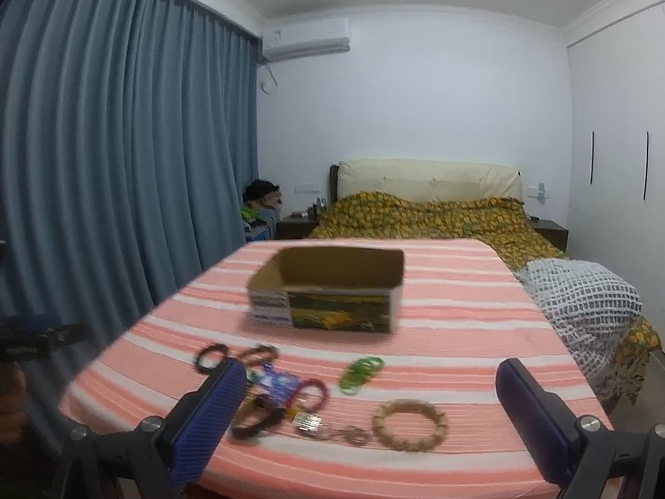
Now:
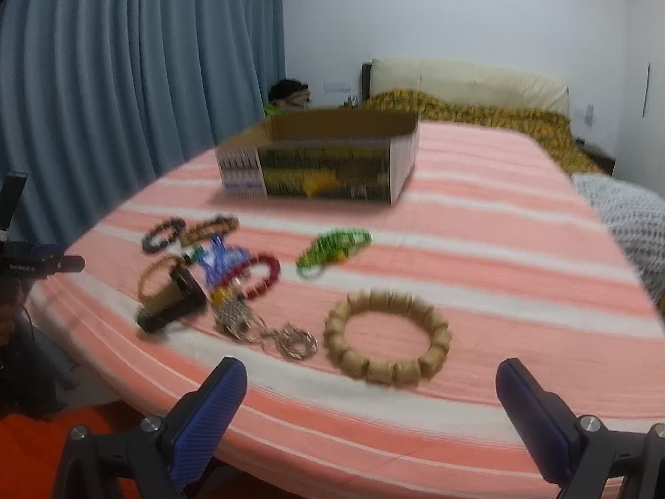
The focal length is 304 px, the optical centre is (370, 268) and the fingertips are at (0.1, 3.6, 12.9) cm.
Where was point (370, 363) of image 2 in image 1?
[407, 440]
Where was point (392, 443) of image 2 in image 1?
[427, 479]
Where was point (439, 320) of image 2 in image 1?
[439, 412]
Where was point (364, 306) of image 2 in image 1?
[393, 410]
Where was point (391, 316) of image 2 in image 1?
[410, 414]
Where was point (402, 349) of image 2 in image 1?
[421, 431]
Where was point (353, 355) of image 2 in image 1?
[396, 438]
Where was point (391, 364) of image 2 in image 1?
[419, 439]
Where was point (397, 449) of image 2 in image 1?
[431, 481]
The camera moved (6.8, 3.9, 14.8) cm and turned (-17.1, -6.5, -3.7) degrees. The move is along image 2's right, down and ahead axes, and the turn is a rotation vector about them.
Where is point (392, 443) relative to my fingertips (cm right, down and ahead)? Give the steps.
Same point in image 1: (427, 479)
Lens distortion: too large to triangulate
Estimated depth ≈ 15.3 cm
Right of the camera ≈ 1.3 cm
Down from the camera ≈ 10.0 cm
Offset = (right, down, depth) - fingertips = (1.3, 10.0, 15.3) - (0.1, 3.6, 12.9) = (1.2, 6.4, 2.4) cm
Between the fingers? no
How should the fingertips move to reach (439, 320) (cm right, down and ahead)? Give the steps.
Same point in image 1: (439, 412)
Lens distortion: too large to triangulate
Estimated depth ≈ 21.7 cm
Right of the camera ≈ 5.1 cm
Down from the camera ≈ 3.8 cm
Offset = (right, down, depth) - fingertips = (5.1, 3.8, 21.7) - (0.1, 3.6, 12.9) = (5.0, 0.2, 8.8) cm
Between the fingers? no
